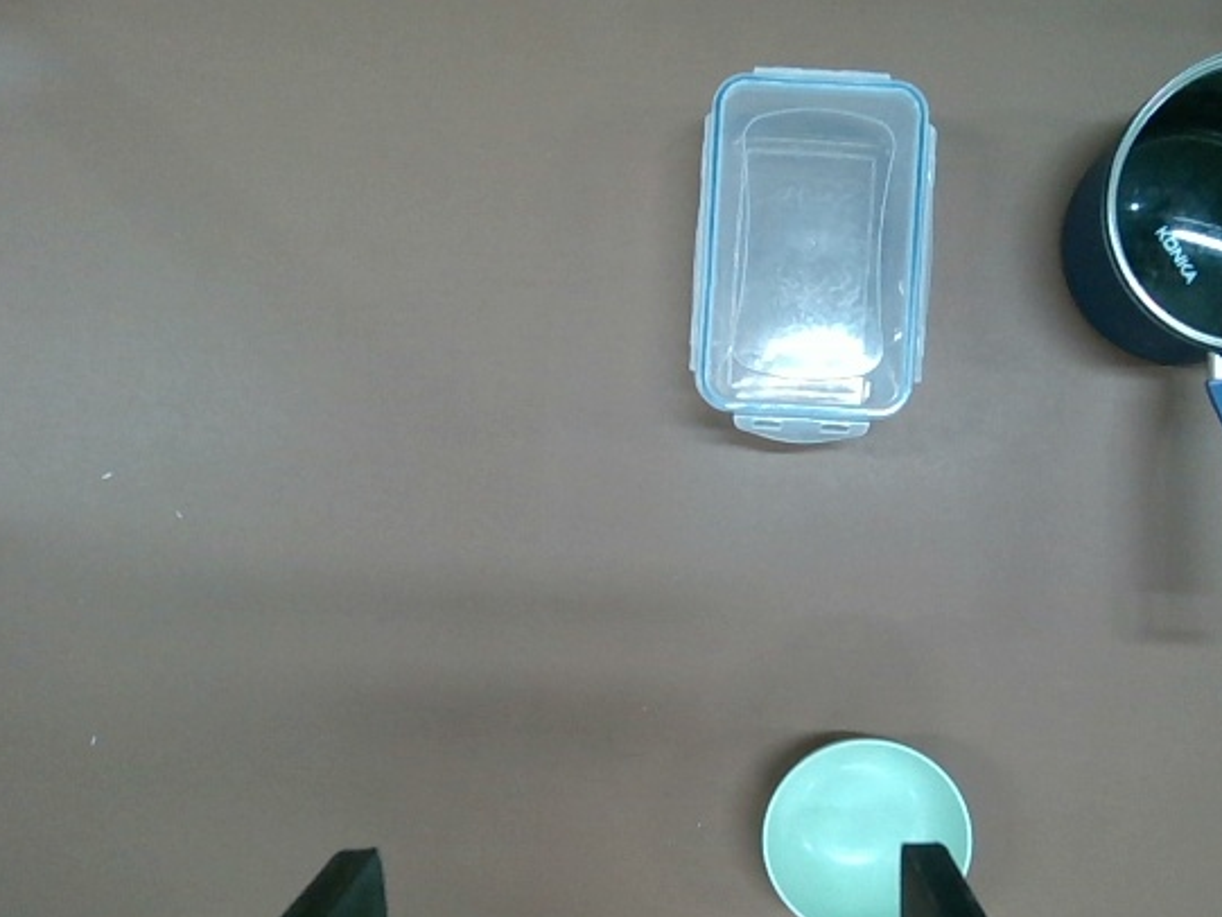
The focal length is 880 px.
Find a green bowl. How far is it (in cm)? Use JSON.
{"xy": [863, 798], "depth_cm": 60.0}
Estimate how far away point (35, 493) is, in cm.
62.0
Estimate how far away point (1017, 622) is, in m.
0.60
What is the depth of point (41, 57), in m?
0.60
